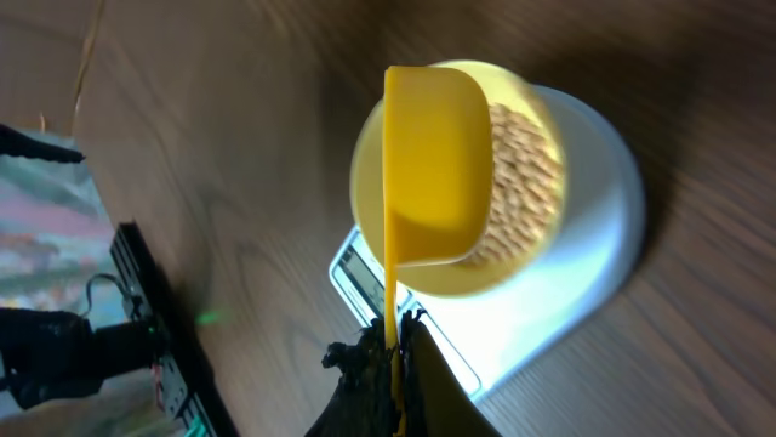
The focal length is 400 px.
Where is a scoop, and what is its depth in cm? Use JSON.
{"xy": [438, 149], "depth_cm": 10.3}
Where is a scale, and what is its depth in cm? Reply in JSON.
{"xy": [494, 328], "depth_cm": 24.2}
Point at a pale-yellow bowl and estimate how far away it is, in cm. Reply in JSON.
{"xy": [458, 278], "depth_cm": 21.6}
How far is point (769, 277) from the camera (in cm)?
18.6
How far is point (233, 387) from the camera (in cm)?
45.1
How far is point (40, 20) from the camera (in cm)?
66.0
